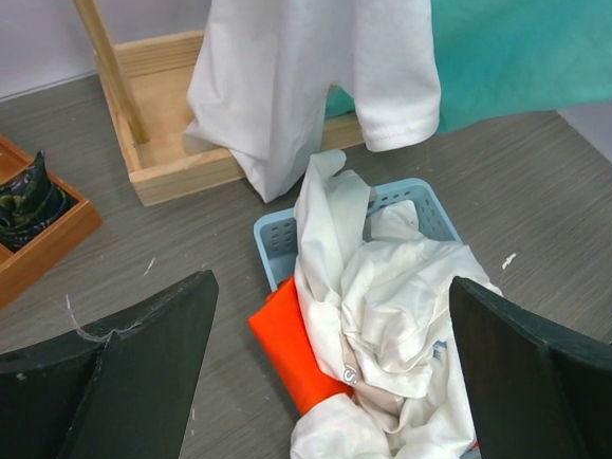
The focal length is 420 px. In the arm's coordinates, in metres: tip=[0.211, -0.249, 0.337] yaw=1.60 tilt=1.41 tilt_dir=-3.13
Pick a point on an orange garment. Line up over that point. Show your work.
Orange garment: at (278, 326)
Where the gripper would land: (300, 390)
Offset right in the image ≈ -0.023 m
Offset up in the image ≈ 0.050 m
Image right, in the arm's axes = (cos(yaw), sin(yaw)) = (cos(1.60), sin(1.60)) = (-0.029, 1.000)
Image up, in the arm's axes = (-sin(yaw), cos(yaw)) = (-1.000, -0.029)
Move = offset right · image right + offset up · image up = -0.023 · (-0.029, 1.000) + 0.050 · (-1.000, -0.029) = (-0.049, -0.024) m
New position = tip + move = (0.211, -0.249) + (-0.049, -0.024) = (0.162, -0.273) m
Distance to move = √((-0.049)² + (-0.024)²) = 0.055 m
Already lined up (within 0.02 m)? 0.055 ≥ 0.02, so no
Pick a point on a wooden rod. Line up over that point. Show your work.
Wooden rod: at (111, 72)
Where the gripper would land: (300, 390)
Offset right in the image ≈ -0.222 m
Offset up in the image ≈ 0.312 m
Image right, in the arm's axes = (cos(yaw), sin(yaw)) = (cos(1.60), sin(1.60)) = (-0.029, 1.000)
Image up, in the arm's axes = (-sin(yaw), cos(yaw)) = (-1.000, -0.029)
Move = offset right · image right + offset up · image up = -0.222 · (-0.029, 1.000) + 0.312 · (-1.000, -0.029) = (-0.306, -0.231) m
New position = tip + move = (0.211, -0.249) + (-0.306, -0.231) = (-0.095, -0.480) m
Distance to move = √((-0.306)² + (-0.231)²) = 0.383 m
Already lined up (within 0.02 m)? 0.383 ≥ 0.02, so no
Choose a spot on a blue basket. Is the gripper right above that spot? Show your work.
Blue basket: at (273, 228)
Where the gripper would land: (300, 390)
Offset right in the image ≈ -0.036 m
Offset up in the image ≈ 0.166 m
Image right, in the arm's axes = (cos(yaw), sin(yaw)) = (cos(1.60), sin(1.60)) = (-0.029, 1.000)
Image up, in the arm's axes = (-sin(yaw), cos(yaw)) = (-1.000, -0.029)
Move = offset right · image right + offset up · image up = -0.036 · (-0.029, 1.000) + 0.166 · (-1.000, -0.029) = (-0.165, -0.041) m
New position = tip + move = (0.211, -0.249) + (-0.165, -0.041) = (0.046, -0.290) m
Distance to move = √((-0.165)² + (-0.041)²) = 0.170 m
Lined up (within 0.02 m)? 0.170 ≥ 0.02, so no
